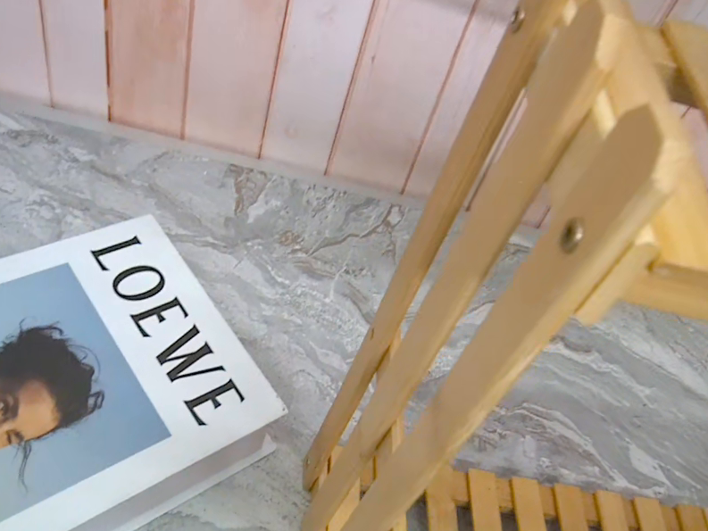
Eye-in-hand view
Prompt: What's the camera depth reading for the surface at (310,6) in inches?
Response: Maybe 19.6 inches.

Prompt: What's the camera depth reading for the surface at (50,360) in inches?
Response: Maybe 12.7 inches.

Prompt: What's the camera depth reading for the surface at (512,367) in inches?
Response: Maybe 5.4 inches.

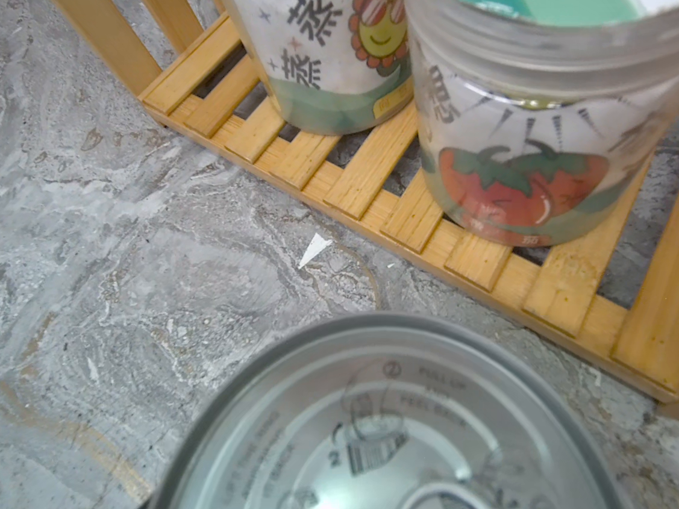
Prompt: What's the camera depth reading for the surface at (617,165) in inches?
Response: Maybe 4.2 inches.

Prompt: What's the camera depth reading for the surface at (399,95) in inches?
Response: Maybe 7.2 inches.

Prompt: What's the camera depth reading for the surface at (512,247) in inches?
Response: Maybe 5.9 inches.

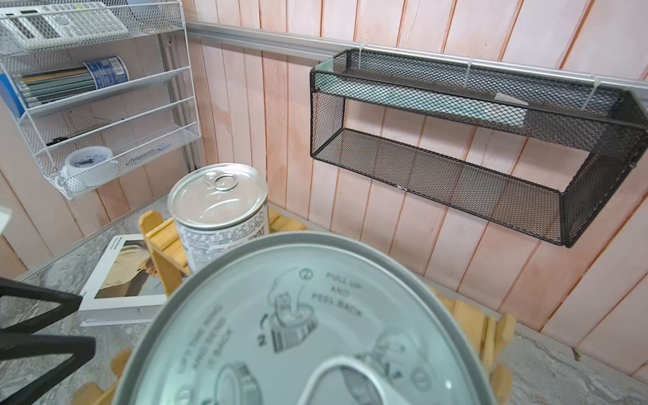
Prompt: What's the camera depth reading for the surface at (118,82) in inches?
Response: Maybe 21.1 inches.

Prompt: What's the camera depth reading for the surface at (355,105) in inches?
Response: Maybe 21.5 inches.

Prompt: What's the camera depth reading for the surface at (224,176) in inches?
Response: Maybe 9.3 inches.

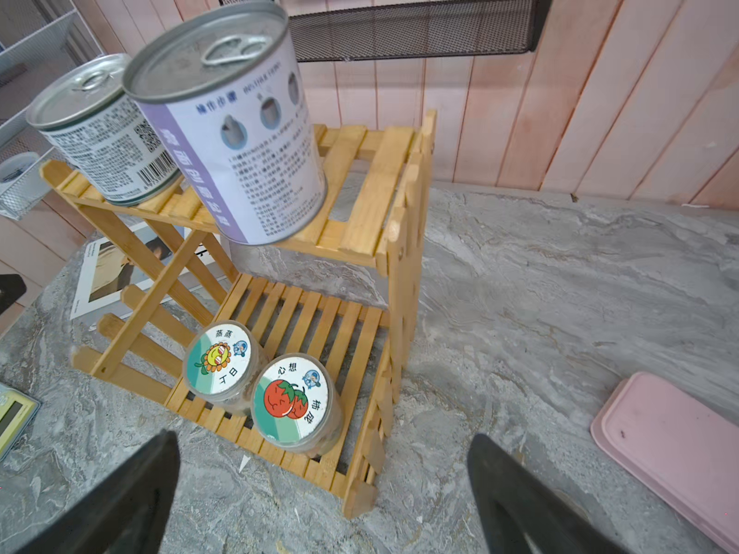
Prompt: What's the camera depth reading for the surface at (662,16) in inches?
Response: Maybe 14.8 inches.

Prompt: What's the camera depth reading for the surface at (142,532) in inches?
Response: Maybe 2.8 inches.

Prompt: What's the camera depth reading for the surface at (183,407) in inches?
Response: Maybe 15.1 inches.

